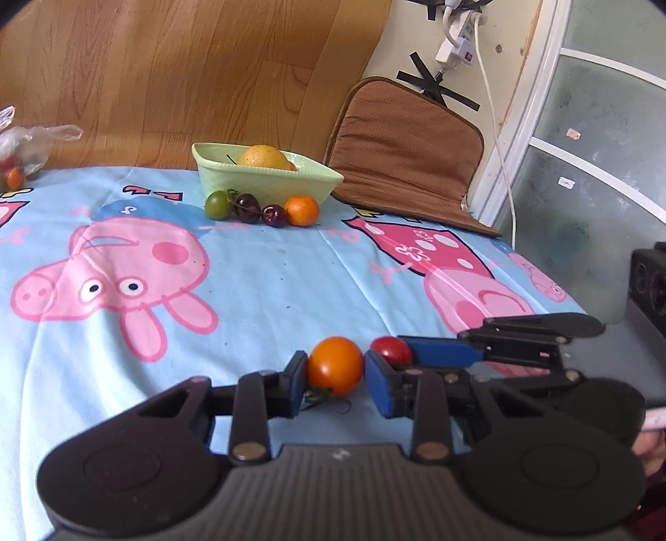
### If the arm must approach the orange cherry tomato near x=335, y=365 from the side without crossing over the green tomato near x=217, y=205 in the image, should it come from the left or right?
Right

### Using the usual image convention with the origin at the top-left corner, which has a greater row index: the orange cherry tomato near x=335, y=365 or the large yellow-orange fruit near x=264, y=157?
The orange cherry tomato

